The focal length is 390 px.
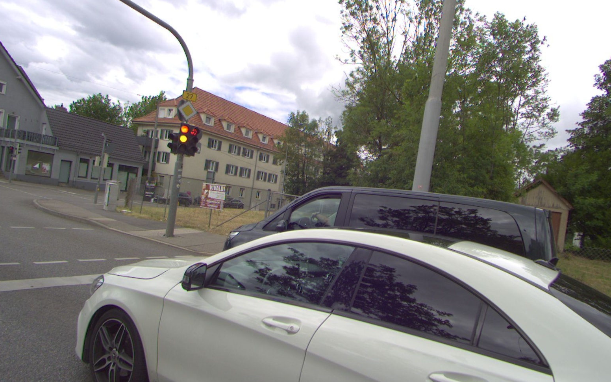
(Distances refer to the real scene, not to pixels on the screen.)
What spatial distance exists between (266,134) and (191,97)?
51.9m

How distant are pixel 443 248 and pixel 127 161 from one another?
4638cm

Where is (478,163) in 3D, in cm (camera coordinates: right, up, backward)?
(536, 82, -1181)

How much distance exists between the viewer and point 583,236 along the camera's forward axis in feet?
70.5

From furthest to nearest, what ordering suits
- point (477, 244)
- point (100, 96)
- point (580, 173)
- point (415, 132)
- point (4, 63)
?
1. point (100, 96)
2. point (4, 63)
3. point (580, 173)
4. point (415, 132)
5. point (477, 244)

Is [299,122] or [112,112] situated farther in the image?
[112,112]

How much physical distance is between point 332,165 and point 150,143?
77.8ft

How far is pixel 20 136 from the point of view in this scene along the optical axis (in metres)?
39.2

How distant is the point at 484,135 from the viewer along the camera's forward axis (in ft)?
37.2

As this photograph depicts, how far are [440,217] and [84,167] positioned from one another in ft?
142

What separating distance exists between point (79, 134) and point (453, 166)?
40291mm

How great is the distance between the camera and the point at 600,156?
20204mm

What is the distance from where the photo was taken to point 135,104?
60244mm

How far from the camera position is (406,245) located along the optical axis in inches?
77.6

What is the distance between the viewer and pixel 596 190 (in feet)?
65.0

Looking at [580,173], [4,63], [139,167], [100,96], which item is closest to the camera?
[580,173]

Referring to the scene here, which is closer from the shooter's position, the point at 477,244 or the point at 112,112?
the point at 477,244

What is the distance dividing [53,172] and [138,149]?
9.89 metres

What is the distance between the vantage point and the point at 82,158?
40039mm

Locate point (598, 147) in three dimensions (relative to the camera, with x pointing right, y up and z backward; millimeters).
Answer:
(16291, 2321, -20845)

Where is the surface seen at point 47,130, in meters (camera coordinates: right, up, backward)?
(-25.00, 5.61, -39.56)

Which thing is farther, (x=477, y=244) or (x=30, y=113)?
(x=30, y=113)

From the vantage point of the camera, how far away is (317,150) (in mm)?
51171
